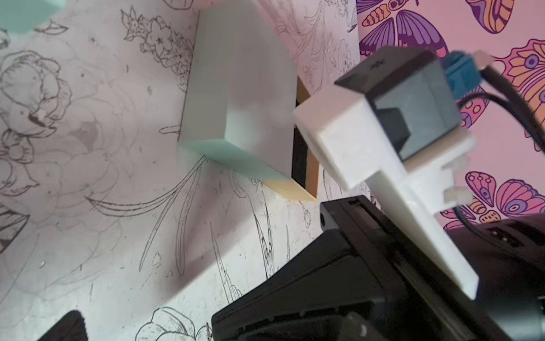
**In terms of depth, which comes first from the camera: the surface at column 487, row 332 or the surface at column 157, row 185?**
the surface at column 487, row 332

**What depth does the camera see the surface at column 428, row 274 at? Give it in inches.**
5.5 inches

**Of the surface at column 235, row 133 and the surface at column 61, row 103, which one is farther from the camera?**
the surface at column 235, row 133

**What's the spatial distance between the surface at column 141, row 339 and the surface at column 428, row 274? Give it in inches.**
5.5 inches

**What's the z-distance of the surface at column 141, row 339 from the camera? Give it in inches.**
5.9 inches

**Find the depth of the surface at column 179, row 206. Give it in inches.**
7.0 inches

